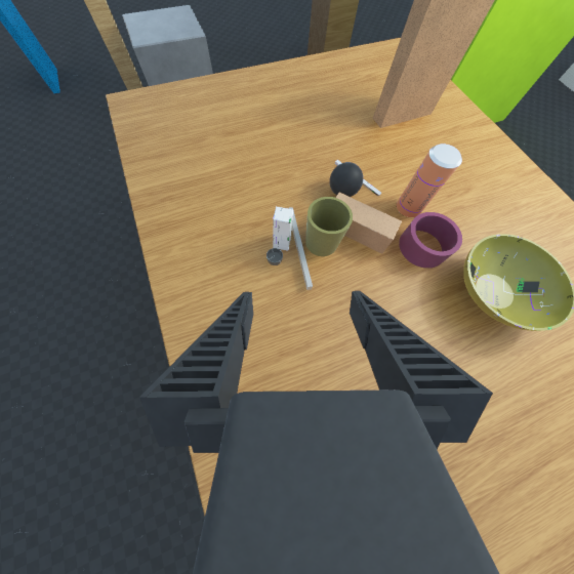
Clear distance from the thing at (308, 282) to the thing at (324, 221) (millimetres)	10
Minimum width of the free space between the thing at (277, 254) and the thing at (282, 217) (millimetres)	7
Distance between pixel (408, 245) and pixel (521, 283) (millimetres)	215
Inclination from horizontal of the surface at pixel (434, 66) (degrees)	90
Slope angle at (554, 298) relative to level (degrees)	54
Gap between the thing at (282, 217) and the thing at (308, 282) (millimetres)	8
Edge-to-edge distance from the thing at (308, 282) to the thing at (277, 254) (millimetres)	30
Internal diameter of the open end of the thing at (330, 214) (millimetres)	65
